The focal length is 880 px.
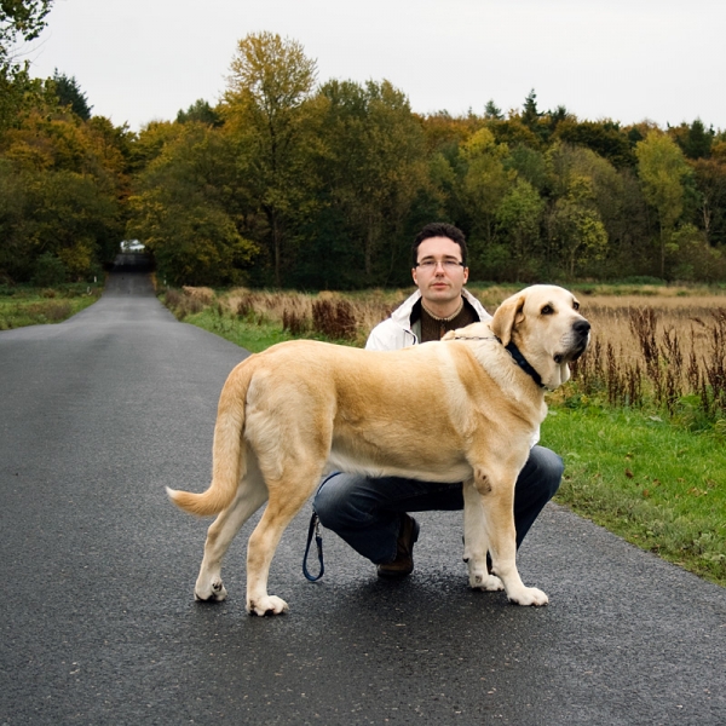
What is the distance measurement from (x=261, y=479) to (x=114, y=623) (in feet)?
3.13

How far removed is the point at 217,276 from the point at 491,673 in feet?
235

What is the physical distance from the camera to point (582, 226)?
250ft

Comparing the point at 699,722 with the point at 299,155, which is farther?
the point at 299,155

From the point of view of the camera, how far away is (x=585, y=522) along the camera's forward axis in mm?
6074

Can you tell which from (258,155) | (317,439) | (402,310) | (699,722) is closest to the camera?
(699,722)

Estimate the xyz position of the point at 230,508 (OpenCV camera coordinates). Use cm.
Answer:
(-66, 72, 438)

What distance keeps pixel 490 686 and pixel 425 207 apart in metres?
68.8

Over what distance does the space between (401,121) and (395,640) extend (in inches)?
2789

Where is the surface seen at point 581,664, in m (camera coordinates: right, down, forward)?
(0.90, 1.24, 3.63)

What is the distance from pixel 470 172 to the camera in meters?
79.5

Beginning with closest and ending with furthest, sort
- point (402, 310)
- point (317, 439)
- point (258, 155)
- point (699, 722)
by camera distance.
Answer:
point (699, 722), point (317, 439), point (402, 310), point (258, 155)

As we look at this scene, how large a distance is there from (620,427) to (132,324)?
26.5 metres

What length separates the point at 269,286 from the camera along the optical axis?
7456 cm

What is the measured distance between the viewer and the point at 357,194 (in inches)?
2864

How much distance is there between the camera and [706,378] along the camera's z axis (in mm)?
10273

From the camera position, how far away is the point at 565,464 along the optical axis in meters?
7.58

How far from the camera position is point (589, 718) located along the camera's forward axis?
3.15 metres

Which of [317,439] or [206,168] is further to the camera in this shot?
[206,168]

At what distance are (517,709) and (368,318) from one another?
649 inches

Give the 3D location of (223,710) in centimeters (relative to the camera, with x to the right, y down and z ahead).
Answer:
(-51, 127, 322)

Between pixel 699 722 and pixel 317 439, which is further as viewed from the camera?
pixel 317 439

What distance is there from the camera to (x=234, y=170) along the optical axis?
72.1m
